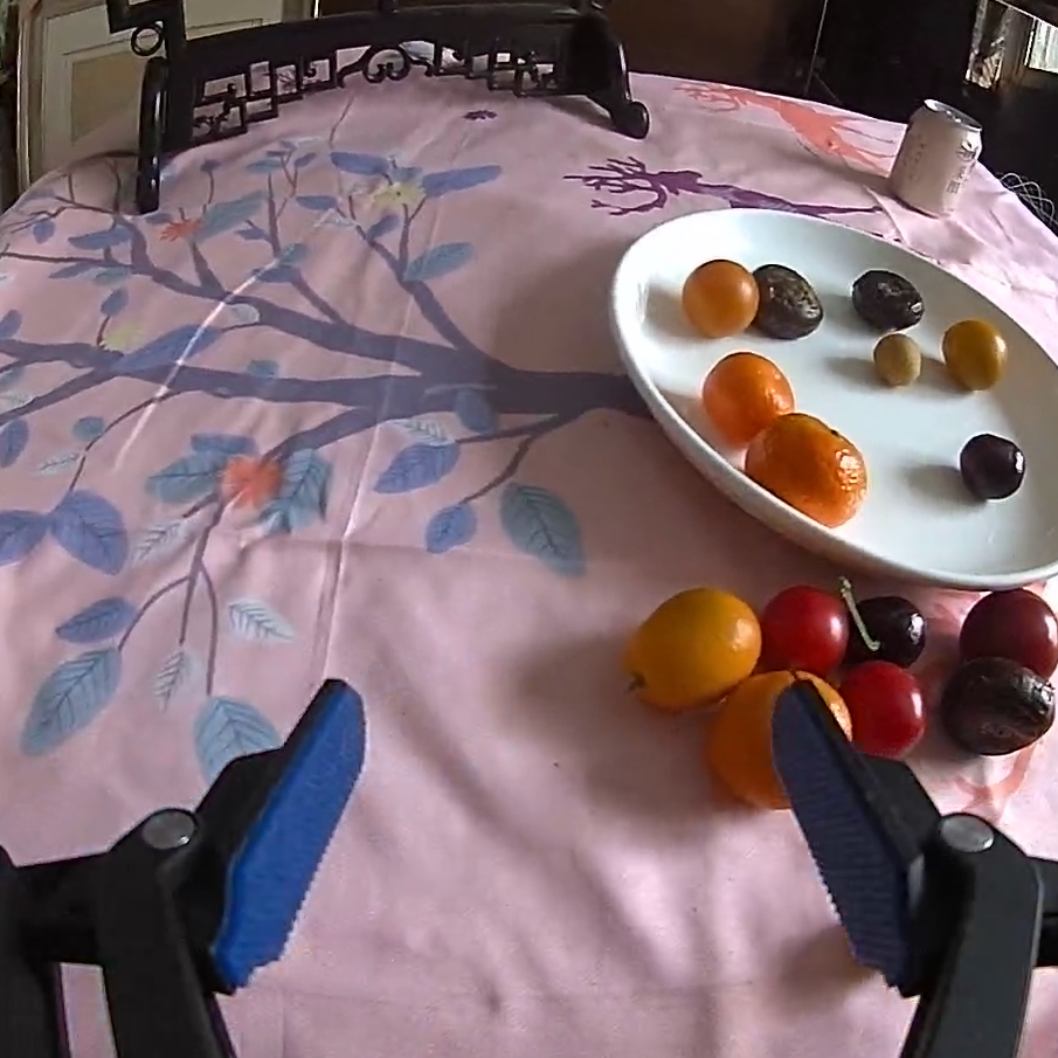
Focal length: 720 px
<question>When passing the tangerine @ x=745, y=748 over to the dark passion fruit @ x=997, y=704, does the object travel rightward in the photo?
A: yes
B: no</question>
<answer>A: yes</answer>
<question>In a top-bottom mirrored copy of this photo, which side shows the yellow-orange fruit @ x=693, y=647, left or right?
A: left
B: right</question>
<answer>B: right</answer>
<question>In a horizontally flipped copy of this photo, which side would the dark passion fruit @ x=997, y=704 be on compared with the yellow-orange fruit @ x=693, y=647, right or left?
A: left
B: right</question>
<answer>A: left</answer>
